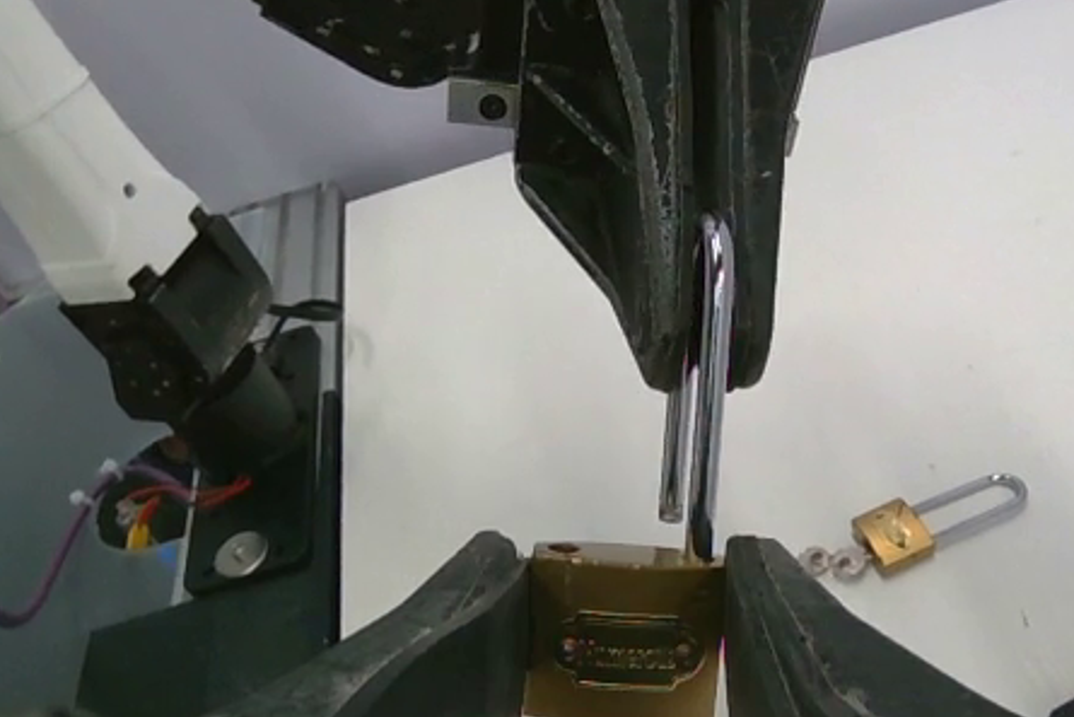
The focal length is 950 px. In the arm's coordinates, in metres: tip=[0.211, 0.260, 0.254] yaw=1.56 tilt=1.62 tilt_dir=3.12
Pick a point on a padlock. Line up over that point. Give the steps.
Padlock: pixel (626, 648)
Going straight down, the gripper lands at: (627, 552)
Gap right in the picture ≈ -0.001 m
Gap up in the picture ≈ -0.015 m
Picture right, in the arm's axes = (cos(yaw), sin(yaw)) = (cos(1.56), sin(1.56)) = (0.011, 1.000)
Picture up, in the arm's axes = (-sin(yaw), cos(yaw)) = (-1.000, 0.011)
Move = gap right * picture right + gap up * picture up = -0.001 * (0.011, 1.000) + (-0.015) * (-1.000, 0.011) = (0.015, -0.001) m
Goal = tip + move = (0.211, 0.260) + (0.015, -0.001) = (0.226, 0.259) m
Distance to move = sqrt(0.015^2 + (-0.001)^2) = 0.015 m
Lined up to begin with (within 0.02 m)? 0.015 < 0.02, so yes
